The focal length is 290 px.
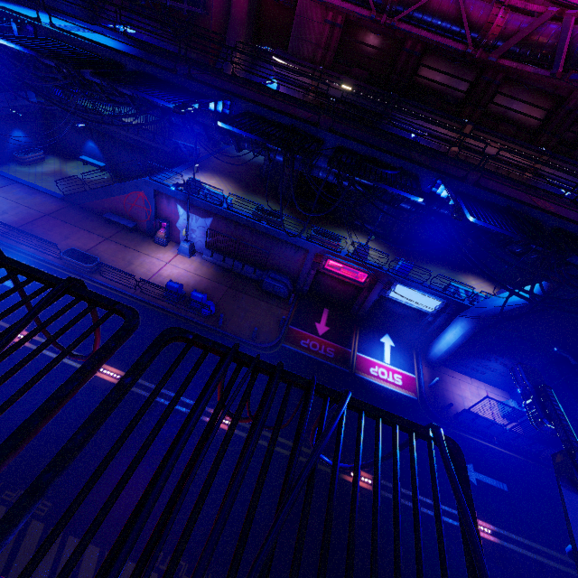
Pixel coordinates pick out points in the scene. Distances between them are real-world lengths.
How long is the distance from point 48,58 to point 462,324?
2287 cm

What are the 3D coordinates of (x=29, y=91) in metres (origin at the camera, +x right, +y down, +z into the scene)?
(-22.33, -16.97, 24.86)

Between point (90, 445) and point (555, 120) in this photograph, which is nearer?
point (90, 445)

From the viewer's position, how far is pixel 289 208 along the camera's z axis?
78.5 feet

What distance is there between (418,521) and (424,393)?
1951 centimetres

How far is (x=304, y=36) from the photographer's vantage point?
18.7 metres

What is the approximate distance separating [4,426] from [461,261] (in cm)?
3030

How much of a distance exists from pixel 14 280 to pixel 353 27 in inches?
893

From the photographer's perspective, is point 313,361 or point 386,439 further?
point 313,361

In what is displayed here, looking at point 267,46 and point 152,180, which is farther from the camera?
point 267,46

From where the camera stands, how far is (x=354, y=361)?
19703 mm

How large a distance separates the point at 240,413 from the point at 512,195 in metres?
13.1

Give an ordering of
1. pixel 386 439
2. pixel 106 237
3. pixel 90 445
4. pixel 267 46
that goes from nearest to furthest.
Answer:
pixel 90 445
pixel 386 439
pixel 106 237
pixel 267 46

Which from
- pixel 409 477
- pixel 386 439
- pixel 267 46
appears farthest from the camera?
pixel 267 46

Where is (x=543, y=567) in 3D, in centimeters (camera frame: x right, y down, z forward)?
(1199, 1314, 1363)

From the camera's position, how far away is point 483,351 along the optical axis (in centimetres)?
1961

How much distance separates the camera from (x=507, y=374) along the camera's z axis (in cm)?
2022

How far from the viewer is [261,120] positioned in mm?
9953

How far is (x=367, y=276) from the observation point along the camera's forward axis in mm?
20156

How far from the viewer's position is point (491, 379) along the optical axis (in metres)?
20.9

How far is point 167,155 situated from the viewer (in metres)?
25.9

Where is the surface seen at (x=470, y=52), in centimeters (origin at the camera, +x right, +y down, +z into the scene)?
(904, -1173, 1435)

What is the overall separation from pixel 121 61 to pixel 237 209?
11.7 meters
